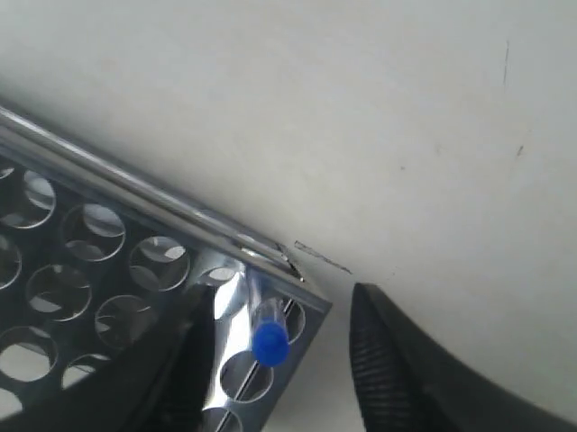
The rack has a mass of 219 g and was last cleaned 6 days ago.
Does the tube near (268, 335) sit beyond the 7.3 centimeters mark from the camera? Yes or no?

yes

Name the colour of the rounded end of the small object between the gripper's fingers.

The rounded end is bright blue.

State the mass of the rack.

The rack has a mass of 219 g.

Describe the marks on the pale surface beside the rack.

The pale surface has a few small, dark scratches or scuffs.

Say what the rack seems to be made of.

The rack seems to be made of shiny metal.

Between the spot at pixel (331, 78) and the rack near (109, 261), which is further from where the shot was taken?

Looks like the spot at pixel (331, 78).

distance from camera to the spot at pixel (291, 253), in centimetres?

Looks like 26.9 centimeters.

